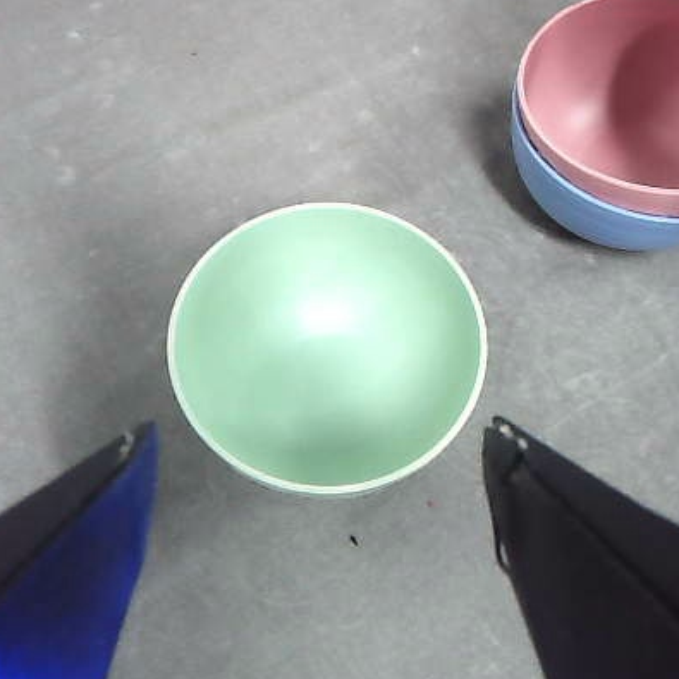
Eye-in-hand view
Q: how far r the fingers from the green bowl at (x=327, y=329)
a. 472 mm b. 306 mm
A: b
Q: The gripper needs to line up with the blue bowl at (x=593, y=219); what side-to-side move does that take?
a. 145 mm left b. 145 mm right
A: b
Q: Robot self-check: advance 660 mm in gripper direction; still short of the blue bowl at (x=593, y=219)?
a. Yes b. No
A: b
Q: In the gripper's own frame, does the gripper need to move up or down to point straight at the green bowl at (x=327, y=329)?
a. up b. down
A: b
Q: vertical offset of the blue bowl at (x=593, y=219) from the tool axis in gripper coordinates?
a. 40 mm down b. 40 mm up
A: a
